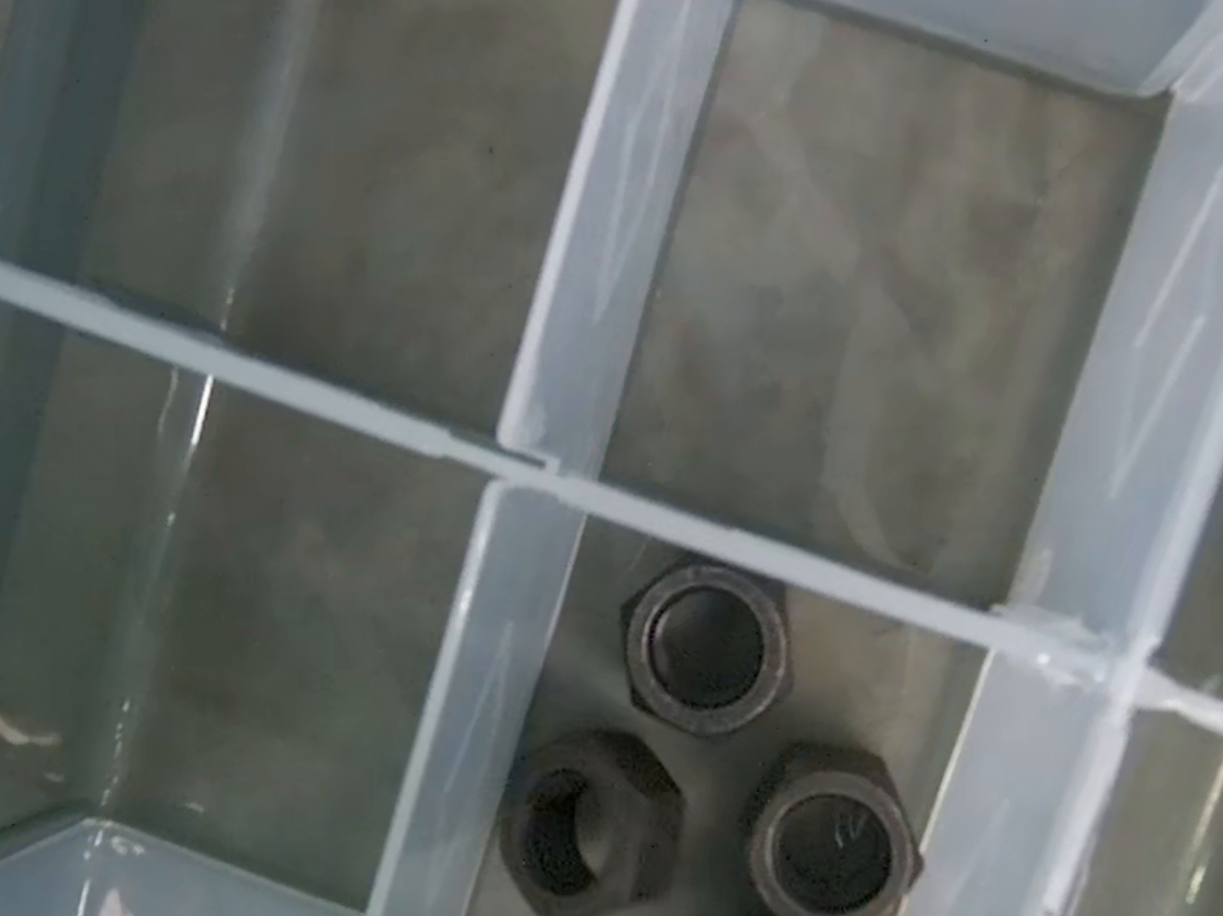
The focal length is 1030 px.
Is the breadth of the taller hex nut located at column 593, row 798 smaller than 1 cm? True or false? false
